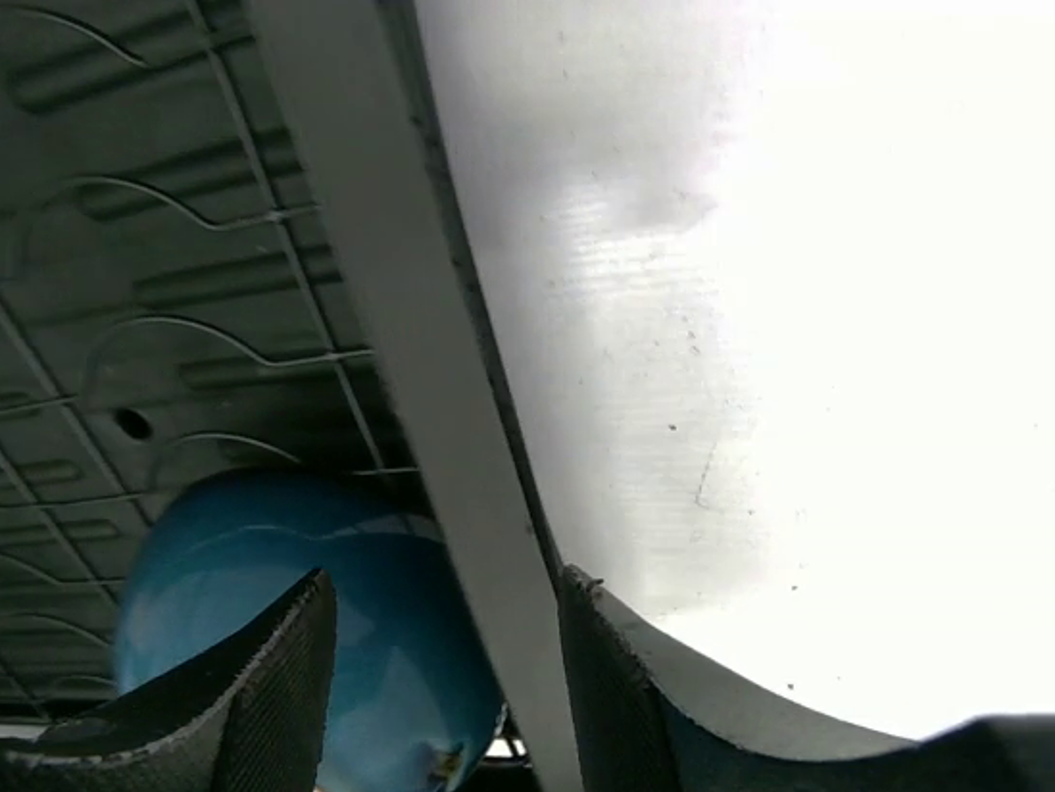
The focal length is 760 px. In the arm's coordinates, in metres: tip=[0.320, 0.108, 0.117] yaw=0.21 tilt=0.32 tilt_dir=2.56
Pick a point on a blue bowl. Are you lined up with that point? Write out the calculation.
Blue bowl: at (416, 706)
Where the gripper would land: (497, 424)
Error right in the image ~ -0.012 m
Error up in the image ~ -0.067 m
Image right, in the arm's axes = (cos(yaw), sin(yaw)) = (cos(0.21), sin(0.21)) = (0.978, 0.208)
Image up, in the arm's axes = (-sin(yaw), cos(yaw)) = (-0.208, 0.978)
Move = error right * image right + error up * image up = -0.012 * (0.978, 0.208) + (-0.067) * (-0.208, 0.978) = (0.002, -0.068) m
Target = tip + move = (0.320, 0.108) + (0.002, -0.068) = (0.322, 0.040) m
Distance to move = sqrt(0.002**2 + (-0.068)**2) = 0.068 m
Lined up (within 0.02 m)? 0.068 >= 0.02, so no
